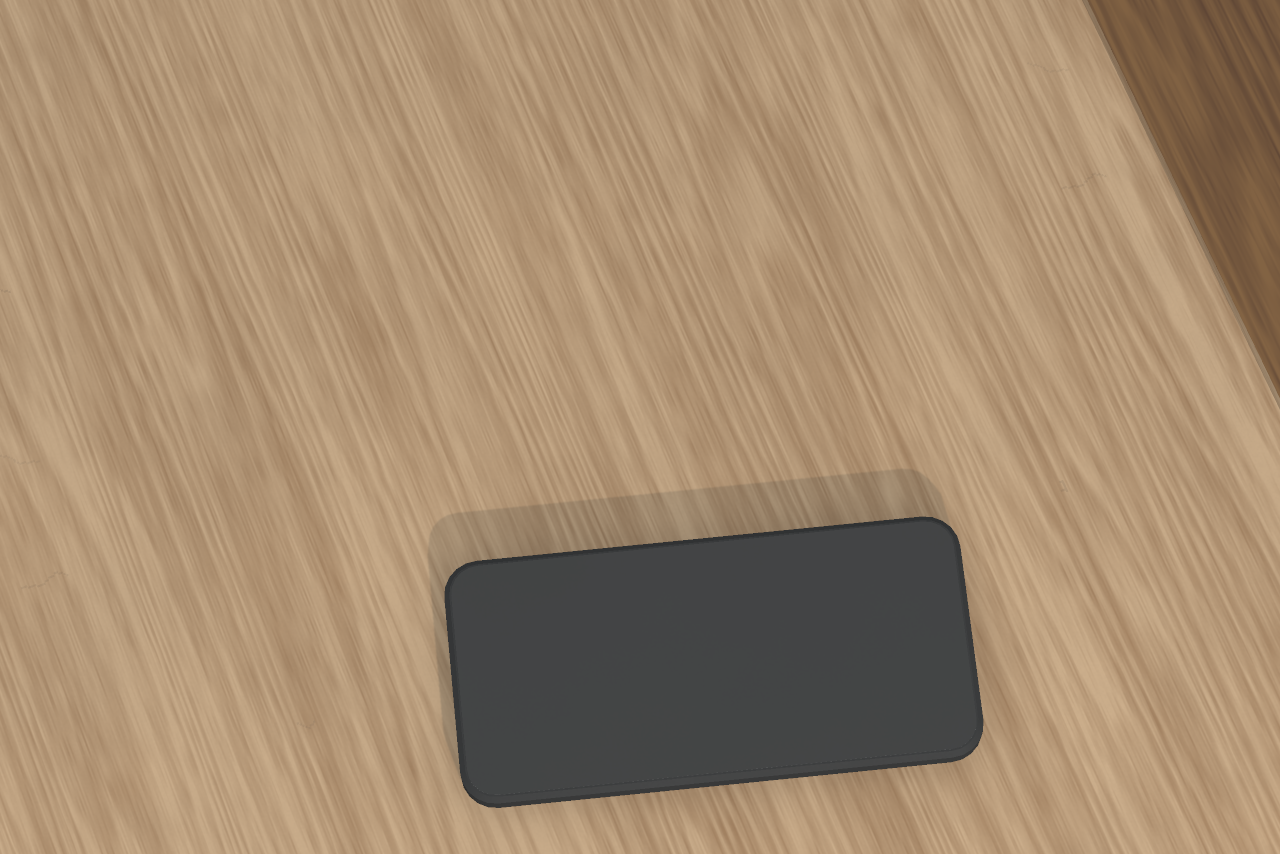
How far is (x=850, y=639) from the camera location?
1.16 metres

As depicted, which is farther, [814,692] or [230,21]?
[230,21]

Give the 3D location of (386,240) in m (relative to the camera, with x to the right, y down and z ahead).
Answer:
(-0.072, -0.053, 1.206)

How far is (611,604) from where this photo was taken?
1161 millimetres

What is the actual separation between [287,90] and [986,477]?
23.1 cm

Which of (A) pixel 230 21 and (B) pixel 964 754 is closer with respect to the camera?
(B) pixel 964 754

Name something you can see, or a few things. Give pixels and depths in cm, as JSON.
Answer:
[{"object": "phone", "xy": [712, 662], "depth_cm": 115.5}]

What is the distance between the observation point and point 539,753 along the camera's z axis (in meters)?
1.15

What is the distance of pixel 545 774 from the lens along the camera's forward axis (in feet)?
3.76

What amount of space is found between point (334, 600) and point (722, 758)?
118 millimetres

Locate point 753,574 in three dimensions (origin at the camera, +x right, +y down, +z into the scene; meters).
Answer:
(0.031, 0.041, 1.163)

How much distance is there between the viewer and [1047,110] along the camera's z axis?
1.22 meters

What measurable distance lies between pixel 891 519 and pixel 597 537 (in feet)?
0.27

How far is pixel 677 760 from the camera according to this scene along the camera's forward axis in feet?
3.76

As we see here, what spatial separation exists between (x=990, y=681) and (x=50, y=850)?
261mm

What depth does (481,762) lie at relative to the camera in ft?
3.76

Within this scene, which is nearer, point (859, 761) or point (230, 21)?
point (859, 761)

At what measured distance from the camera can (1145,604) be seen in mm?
1168
